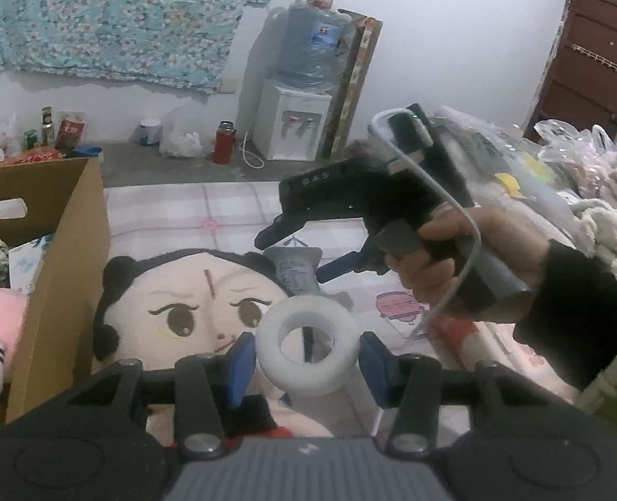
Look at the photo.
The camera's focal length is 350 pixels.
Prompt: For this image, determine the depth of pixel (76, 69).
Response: 1.191m

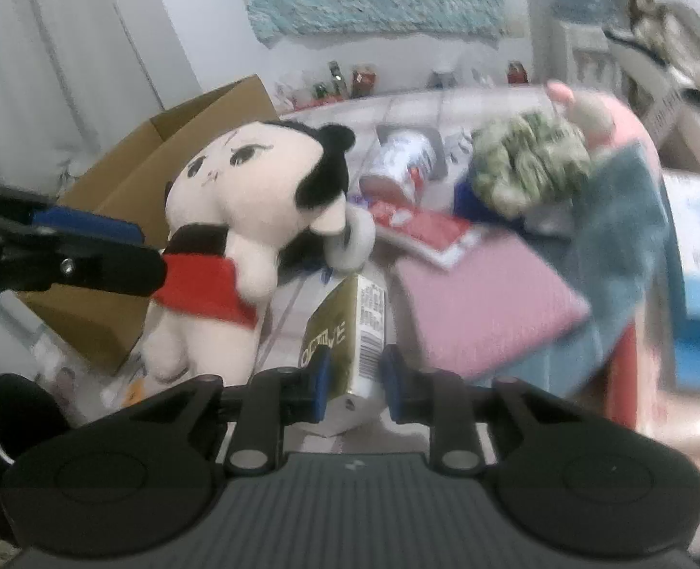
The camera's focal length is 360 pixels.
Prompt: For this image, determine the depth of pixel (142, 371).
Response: 0.275m

